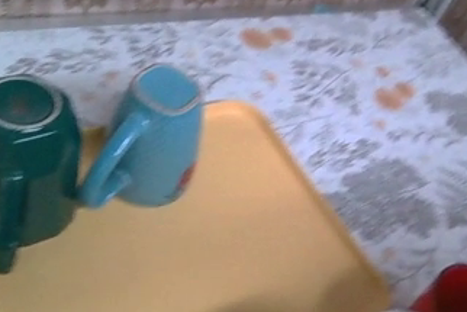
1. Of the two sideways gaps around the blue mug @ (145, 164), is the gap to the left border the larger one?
No.
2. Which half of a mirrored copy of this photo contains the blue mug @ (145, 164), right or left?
Right.
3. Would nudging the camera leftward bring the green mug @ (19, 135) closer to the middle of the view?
Yes.
